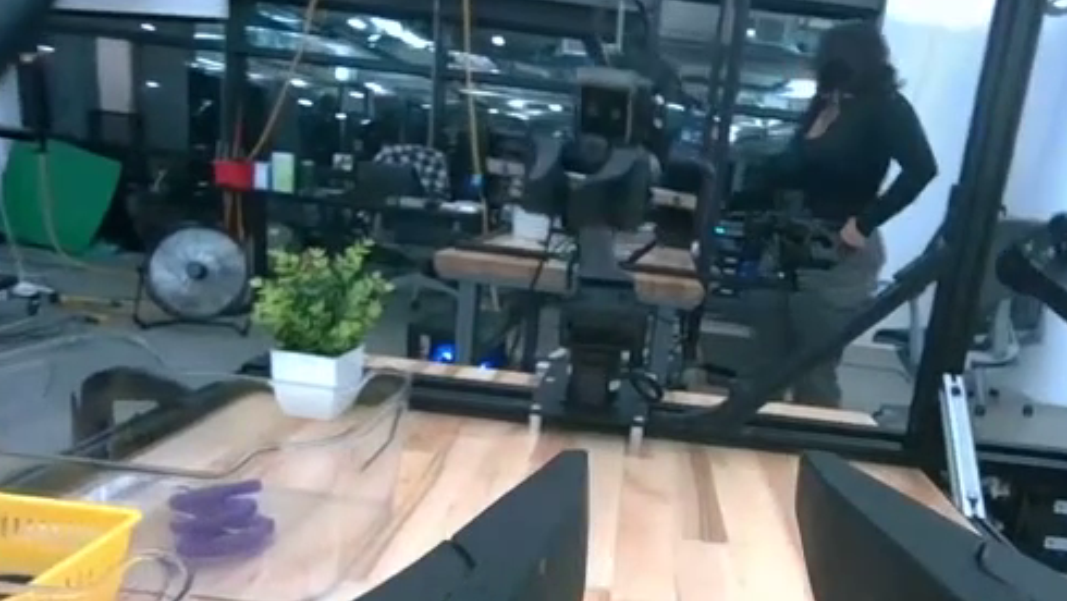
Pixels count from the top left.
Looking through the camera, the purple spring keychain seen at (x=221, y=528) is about 47.1 centimetres away.
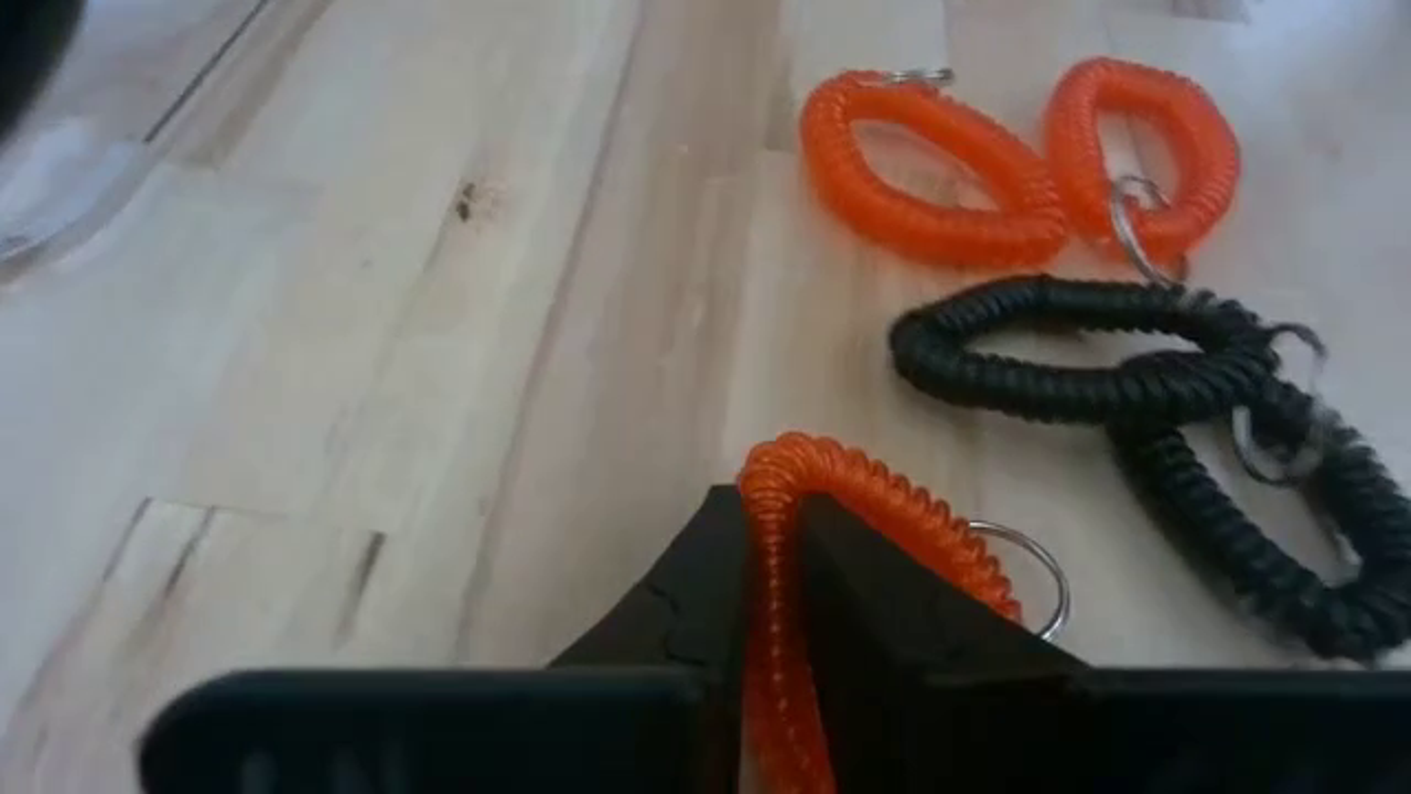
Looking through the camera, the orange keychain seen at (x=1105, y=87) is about 17.3 centimetres away.
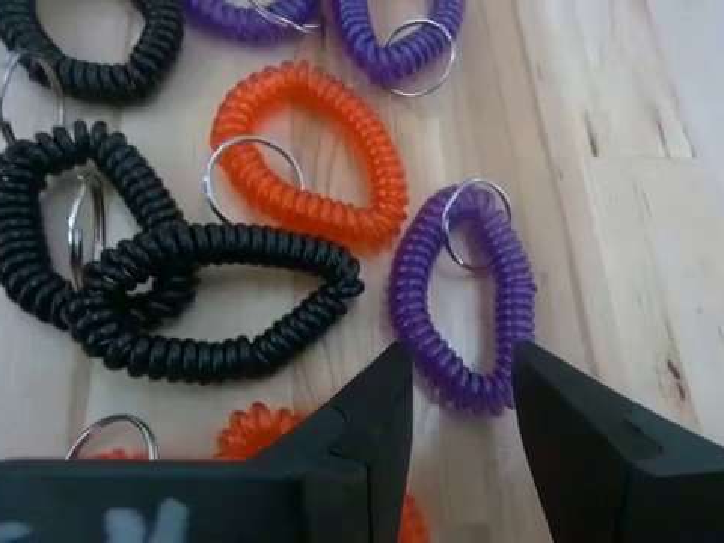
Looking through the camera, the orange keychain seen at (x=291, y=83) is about 13.5 centimetres away.
